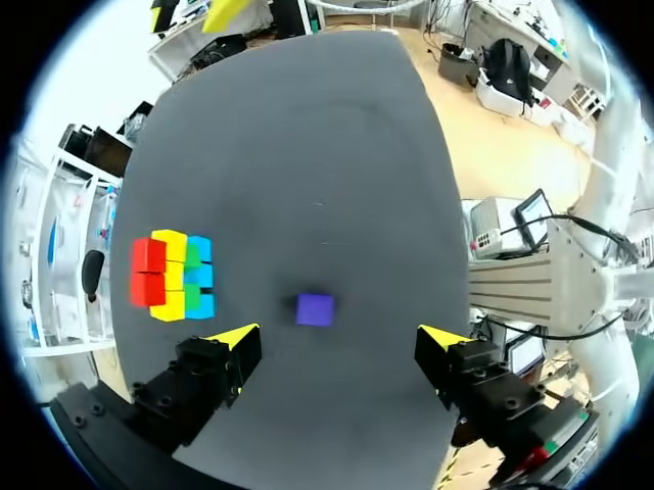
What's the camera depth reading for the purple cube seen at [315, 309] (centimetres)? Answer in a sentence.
That's 19.9 cm.
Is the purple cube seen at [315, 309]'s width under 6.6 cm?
Yep
